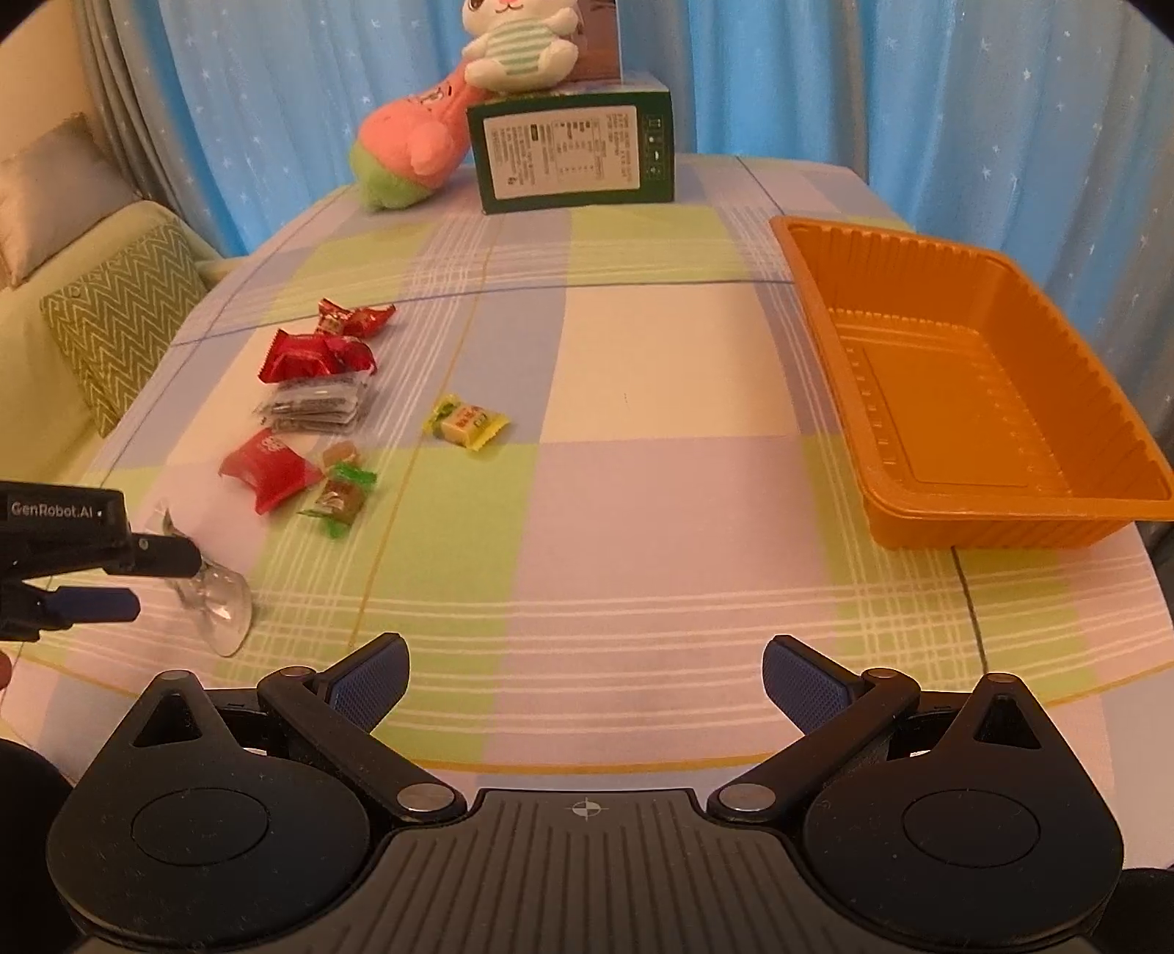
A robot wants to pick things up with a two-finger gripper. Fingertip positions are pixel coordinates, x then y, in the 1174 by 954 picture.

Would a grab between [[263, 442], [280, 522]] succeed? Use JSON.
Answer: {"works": true}

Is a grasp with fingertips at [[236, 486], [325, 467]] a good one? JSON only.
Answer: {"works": false, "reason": "finger_hits_object"}

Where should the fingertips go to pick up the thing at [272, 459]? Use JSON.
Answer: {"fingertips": [[243, 504], [304, 445]]}

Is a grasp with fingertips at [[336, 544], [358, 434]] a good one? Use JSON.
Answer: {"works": true}

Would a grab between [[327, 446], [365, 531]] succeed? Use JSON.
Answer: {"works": true}

